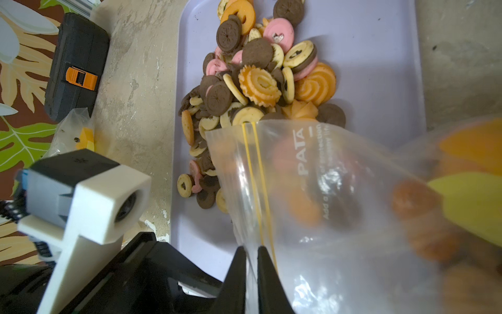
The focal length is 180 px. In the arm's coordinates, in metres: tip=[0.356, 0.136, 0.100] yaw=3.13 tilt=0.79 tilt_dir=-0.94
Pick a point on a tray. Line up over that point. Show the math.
Tray: pixel (363, 34)
Going straight down, the gripper lands at: (297, 225)
Error right in the image ≈ 0.064 m
Error up in the image ≈ 0.156 m
Image right, in the arm's axes = (cos(yaw), sin(yaw)) = (cos(3.13), sin(3.13)) = (-1.000, 0.012)
Image up, in the arm's axes = (-sin(yaw), cos(yaw)) = (-0.012, -1.000)
Move = error right · image right + error up · image up = 0.064 · (-1.000, 0.012) + 0.156 · (-0.012, -1.000) = (-0.066, -0.155) m
New position = tip + move = (0.356, 0.136) + (-0.066, -0.155) = (0.290, -0.019) m
Distance to move = √((-0.066)² + (-0.155)²) = 0.168 m
Lined up before moving (within 0.02 m)? 0.168 ≥ 0.02, so no
